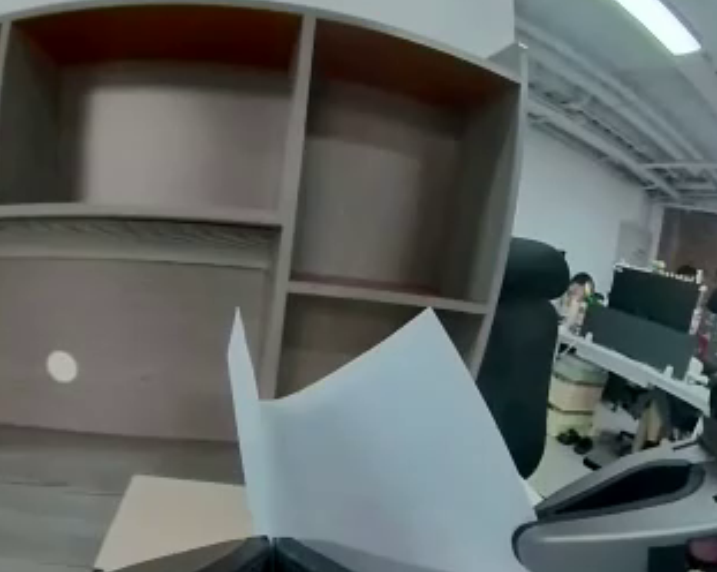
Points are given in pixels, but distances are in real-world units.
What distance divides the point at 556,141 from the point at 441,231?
4155 mm

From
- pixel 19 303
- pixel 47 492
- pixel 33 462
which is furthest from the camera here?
pixel 19 303

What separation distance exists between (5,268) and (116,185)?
0.204 meters

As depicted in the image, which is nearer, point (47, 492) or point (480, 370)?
point (47, 492)

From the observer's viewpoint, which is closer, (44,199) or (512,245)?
(44,199)

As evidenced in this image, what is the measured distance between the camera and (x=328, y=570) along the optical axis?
0.071m

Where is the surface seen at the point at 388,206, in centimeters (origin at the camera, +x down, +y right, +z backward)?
(-11.2, 4.3, -50.9)

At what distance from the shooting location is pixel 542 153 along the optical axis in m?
3.766

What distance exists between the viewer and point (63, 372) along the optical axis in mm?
381

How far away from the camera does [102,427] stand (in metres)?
0.407

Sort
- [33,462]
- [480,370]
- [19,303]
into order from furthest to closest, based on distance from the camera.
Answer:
[480,370], [19,303], [33,462]

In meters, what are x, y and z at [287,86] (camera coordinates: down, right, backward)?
(-0.268, -0.082, -0.445)

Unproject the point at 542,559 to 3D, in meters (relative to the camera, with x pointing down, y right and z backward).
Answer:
(0.113, 0.090, -0.123)

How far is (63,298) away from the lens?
1.223 feet

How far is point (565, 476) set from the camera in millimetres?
1999

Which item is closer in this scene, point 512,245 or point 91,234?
point 91,234

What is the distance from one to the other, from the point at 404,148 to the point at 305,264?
215mm

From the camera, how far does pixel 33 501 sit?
0.236 metres

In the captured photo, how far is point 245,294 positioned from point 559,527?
0.424 meters

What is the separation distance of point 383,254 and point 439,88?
233 mm

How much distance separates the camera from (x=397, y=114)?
1.621ft

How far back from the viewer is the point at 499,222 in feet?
1.433

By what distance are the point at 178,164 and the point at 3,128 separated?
210mm
